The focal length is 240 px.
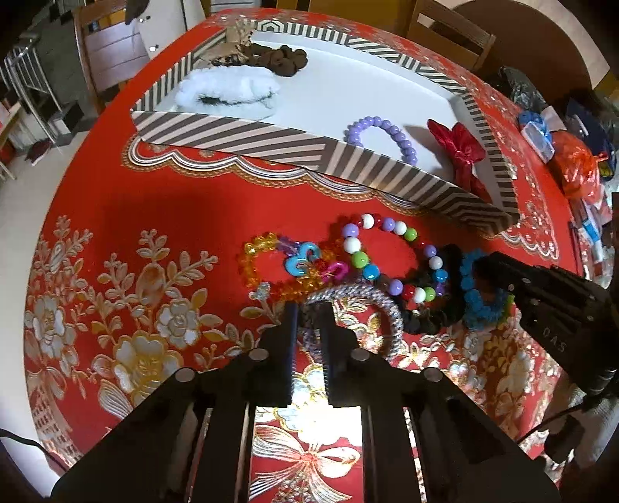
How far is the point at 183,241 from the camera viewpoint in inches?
5.14

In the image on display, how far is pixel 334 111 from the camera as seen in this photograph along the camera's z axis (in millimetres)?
185

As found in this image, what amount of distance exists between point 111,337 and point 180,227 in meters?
0.09

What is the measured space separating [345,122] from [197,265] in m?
0.16

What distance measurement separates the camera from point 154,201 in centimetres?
13.5

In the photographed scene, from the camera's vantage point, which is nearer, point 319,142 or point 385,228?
point 319,142

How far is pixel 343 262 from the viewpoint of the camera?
0.14 m

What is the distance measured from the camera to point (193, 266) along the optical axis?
0.13m

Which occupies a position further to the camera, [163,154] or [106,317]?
[163,154]

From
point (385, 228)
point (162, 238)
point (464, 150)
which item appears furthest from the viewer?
point (464, 150)

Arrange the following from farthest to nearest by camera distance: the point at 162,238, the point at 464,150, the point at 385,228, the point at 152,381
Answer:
1. the point at 464,150
2. the point at 385,228
3. the point at 162,238
4. the point at 152,381

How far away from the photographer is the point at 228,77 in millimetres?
134

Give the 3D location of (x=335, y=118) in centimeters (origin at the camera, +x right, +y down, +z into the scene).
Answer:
(2.5, -11.6, 18.2)

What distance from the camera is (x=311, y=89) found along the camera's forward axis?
0.19 metres

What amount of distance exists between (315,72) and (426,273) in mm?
229

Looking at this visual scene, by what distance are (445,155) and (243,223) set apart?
203mm

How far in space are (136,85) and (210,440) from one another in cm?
32.9

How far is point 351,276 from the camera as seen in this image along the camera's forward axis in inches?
5.45

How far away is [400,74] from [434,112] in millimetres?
76

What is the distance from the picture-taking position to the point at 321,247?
0.14 metres

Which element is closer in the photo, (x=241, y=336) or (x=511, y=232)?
(x=241, y=336)

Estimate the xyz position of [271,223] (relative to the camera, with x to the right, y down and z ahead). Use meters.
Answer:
(-0.022, -0.018, 0.144)

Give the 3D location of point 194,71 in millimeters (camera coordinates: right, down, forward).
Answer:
(-86, -140, 128)
